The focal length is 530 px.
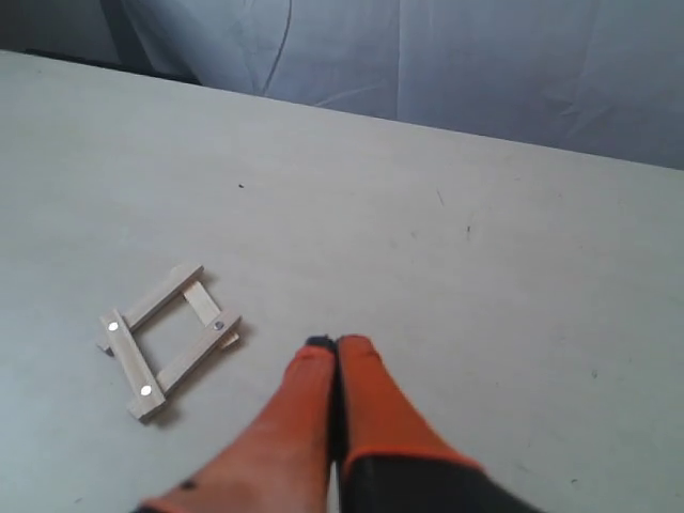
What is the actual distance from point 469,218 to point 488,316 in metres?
0.129

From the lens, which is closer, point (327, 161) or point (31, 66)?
point (327, 161)

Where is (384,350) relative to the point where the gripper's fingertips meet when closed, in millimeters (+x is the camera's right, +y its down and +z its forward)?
(37, 66, 326)

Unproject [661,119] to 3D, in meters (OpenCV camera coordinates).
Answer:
(0.413, -0.149, 0.686)

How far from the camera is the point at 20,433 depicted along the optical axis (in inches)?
15.86

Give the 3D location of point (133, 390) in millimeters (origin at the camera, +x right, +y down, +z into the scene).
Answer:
(-163, 123, 418)

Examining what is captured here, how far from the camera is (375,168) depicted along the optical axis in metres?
0.628

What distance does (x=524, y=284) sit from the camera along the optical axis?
1.615 feet

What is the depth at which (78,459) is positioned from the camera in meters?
0.388

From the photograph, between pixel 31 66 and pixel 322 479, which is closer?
pixel 322 479

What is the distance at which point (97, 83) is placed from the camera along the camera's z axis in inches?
31.65

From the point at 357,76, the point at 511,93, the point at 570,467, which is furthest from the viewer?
the point at 357,76

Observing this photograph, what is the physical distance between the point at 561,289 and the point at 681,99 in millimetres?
354

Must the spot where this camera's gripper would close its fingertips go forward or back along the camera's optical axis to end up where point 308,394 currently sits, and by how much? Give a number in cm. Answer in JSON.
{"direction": "back", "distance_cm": 3.1}

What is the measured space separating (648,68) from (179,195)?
1.917 feet

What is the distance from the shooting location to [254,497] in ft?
0.199

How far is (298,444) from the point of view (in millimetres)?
74

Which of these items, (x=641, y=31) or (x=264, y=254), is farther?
(x=641, y=31)

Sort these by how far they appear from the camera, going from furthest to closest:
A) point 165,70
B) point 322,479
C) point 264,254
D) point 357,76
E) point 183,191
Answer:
point 165,70 → point 357,76 → point 183,191 → point 264,254 → point 322,479

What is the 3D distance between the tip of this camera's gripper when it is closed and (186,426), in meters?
0.327

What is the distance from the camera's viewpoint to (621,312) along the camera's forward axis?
0.467 meters

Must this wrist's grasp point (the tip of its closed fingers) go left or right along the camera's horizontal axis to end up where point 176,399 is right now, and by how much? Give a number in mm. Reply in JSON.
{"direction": "left", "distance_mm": 129}

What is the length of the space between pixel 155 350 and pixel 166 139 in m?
0.331

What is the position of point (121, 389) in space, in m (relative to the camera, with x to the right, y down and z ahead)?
(-0.177, 0.125, 0.427)

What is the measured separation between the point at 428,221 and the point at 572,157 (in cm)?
21.2

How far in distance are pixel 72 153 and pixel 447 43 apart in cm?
51.4

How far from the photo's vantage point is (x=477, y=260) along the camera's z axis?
1.693ft
